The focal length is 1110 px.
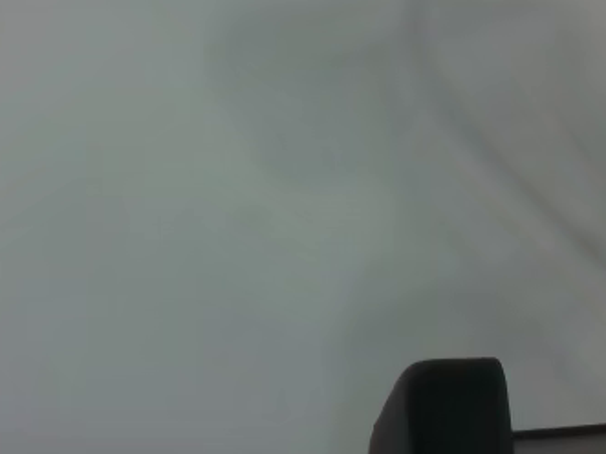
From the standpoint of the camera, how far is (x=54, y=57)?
1.212ft

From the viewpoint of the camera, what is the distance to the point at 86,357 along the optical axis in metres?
0.326

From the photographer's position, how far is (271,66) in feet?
1.186

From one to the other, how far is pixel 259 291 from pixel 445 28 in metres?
0.106

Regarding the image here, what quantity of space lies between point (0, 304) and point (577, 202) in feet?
0.572

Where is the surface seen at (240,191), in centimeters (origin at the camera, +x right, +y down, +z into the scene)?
(-1.9, -1.1, 34.5)

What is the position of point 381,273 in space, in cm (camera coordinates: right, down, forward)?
(2.3, 1.4, 33.1)

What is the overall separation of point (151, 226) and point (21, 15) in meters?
0.094

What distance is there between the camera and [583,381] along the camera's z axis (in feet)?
1.029

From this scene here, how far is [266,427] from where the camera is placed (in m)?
0.314

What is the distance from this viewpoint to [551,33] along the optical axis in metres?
0.360

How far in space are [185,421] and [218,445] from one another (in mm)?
12

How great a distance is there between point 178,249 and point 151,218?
0.046 ft

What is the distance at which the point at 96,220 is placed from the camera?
0.344 m

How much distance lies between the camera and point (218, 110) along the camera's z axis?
357mm

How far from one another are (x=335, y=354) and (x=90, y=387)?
0.237 feet

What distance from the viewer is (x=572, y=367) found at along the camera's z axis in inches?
12.43

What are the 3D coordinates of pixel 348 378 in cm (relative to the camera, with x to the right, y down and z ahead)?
(1.3, 4.3, 31.9)
